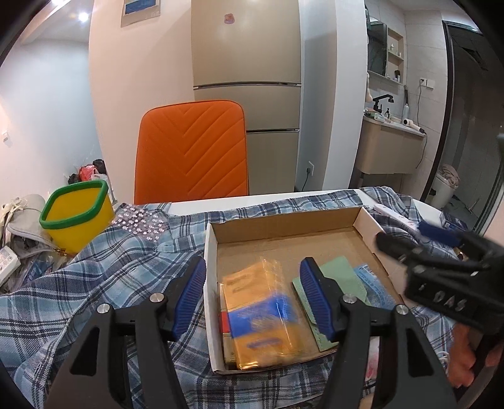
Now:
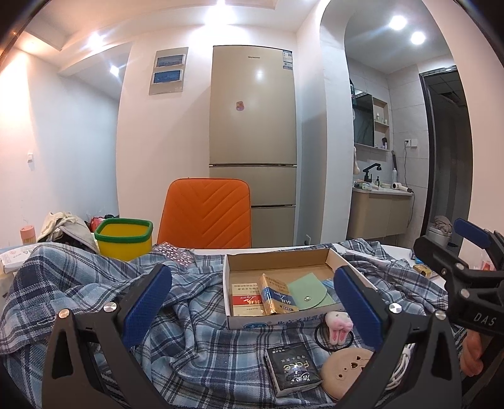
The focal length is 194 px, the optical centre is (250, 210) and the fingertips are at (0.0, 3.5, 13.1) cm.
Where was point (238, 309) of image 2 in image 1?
[232, 343]
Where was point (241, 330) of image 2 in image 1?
[238, 377]
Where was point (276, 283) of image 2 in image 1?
[289, 282]
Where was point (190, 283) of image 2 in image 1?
[160, 276]
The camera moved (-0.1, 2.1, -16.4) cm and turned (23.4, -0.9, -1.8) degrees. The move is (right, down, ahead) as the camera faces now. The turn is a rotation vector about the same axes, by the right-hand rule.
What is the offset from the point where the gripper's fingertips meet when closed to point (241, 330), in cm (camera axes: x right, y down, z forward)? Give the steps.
Same point in image 1: (238, 377)
Lens distortion: too large to triangulate
Depth by eye ~ 21.2 cm
Right of the camera ~ -1.2 cm
Down from the camera ~ 15.3 cm
Offset = (right, down, depth) - fingertips = (-1.2, 15.3, 21.2) - (0.0, 3.5, 13.1) = (-1.2, 11.8, 8.1) cm
Would closing now pinch that exact spot? no
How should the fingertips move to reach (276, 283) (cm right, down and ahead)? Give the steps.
Same point in image 1: (289, 282)
Lens distortion: small
Corrected for the turn = (289, 282) rotated by (-23.4, 0.9, 1.8) degrees = (300, 398)
Shift in y = 398 - 283 = 115 px
Pixels from centre = 398 - 210 = 188 px
Depth = (focal length * move down - pixels from centre * move ahead) / shift = (194 * 2.1 - 188 * (-16.4)) / 115 = (407.4 - (-3083.2)) / 115 = 3490.6 / 115 = 30.4 cm
Right of the camera ~ 4.3 cm
Down from the camera ~ 12.3 cm
Offset = (right, down, depth) - fingertips = (4.3, 12.3, 30.4) - (0.0, 3.5, 13.1) = (4.3, 8.8, 17.3) cm
Would closing now pinch that exact spot? no
